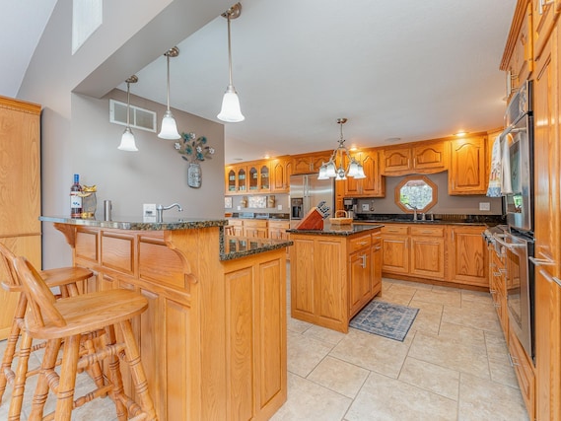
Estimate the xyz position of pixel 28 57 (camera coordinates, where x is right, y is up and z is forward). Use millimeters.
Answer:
(-2794, 1692, 2855)

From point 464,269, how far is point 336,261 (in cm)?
241

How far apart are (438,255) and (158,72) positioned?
4.16 meters

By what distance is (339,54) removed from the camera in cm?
187

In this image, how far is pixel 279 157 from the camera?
5664 millimetres

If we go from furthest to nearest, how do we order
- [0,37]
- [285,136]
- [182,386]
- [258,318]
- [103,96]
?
[285,136] > [0,37] > [103,96] > [258,318] > [182,386]

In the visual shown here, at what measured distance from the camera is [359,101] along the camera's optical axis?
2681mm

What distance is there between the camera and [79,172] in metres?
2.07

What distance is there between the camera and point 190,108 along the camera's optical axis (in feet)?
9.39

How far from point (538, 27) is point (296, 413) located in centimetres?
229

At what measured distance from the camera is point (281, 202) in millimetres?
6242

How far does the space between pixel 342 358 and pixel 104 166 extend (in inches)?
100

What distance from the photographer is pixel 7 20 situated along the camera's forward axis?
2388 mm

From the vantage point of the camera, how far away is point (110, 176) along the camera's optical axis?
7.52 feet

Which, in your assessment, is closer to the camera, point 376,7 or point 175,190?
point 376,7

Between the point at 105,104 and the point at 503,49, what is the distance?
3.12 meters

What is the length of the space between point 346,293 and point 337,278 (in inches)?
6.0

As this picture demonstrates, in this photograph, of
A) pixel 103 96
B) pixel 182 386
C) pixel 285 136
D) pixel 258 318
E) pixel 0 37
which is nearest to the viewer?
pixel 182 386

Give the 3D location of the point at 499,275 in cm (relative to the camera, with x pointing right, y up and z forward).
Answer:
(192, -57, 223)

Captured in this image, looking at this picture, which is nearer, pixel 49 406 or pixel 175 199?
pixel 49 406

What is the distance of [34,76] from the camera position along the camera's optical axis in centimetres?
276

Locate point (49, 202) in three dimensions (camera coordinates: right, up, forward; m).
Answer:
(-2.12, 0.07, 2.36)
